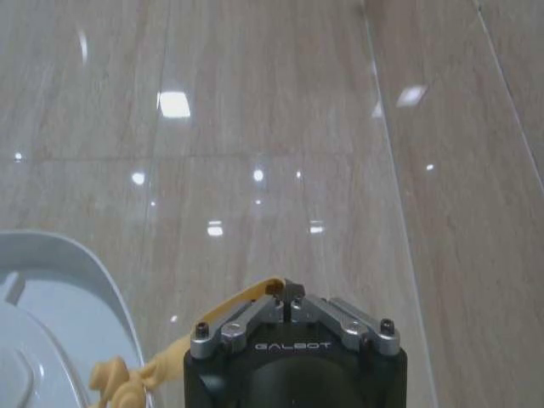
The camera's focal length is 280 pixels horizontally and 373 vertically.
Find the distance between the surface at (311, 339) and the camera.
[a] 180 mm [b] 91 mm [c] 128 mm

[c]

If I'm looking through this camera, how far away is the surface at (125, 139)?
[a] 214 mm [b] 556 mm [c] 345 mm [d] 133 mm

[b]

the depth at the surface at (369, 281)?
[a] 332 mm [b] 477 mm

[b]

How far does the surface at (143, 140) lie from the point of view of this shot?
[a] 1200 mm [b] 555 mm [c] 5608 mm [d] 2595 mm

[b]

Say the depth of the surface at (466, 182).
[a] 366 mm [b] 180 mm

[a]

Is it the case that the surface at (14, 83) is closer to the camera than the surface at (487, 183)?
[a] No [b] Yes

[a]

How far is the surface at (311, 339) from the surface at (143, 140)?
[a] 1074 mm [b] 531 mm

[b]

